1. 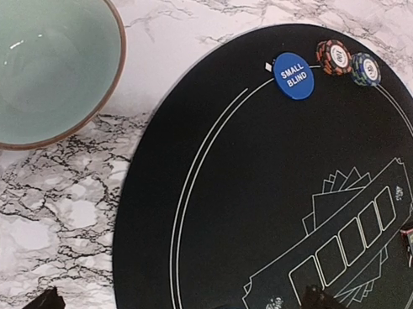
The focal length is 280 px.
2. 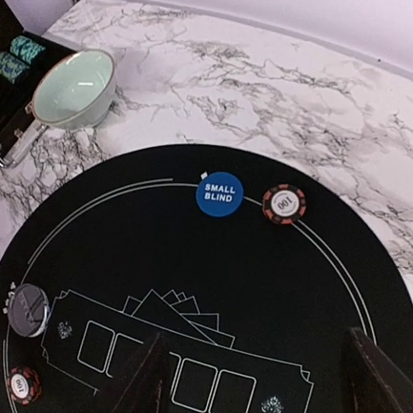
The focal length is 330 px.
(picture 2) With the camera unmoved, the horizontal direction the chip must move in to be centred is left.
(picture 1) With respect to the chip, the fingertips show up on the left side of the frame.
